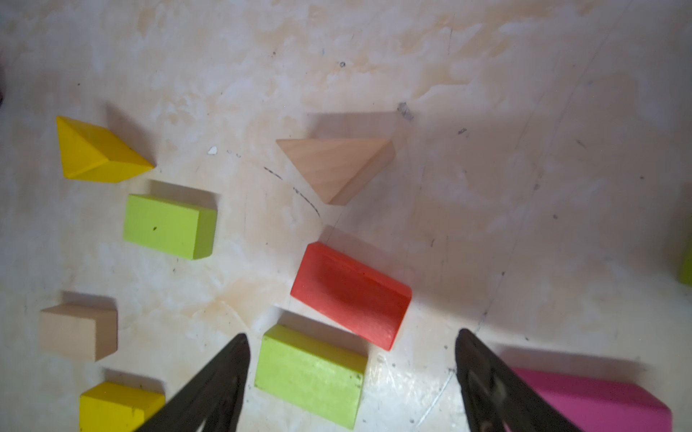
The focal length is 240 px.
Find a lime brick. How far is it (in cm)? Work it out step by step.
Position in the image: (313, 374)
Opposite edges: (258, 355), (361, 394)
Size in pixels = √((361 − 258)² + (394 − 355)²) = 110 px
Real size ≈ 6.0 cm
Depth = focal length × real size / size in pixels = 240 × 6.0 / 110 = 13.1 cm
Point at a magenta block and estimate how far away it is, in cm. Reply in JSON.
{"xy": [602, 405], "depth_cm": 9.9}
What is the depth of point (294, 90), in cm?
14.9
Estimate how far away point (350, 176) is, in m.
0.111
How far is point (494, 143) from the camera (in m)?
0.123
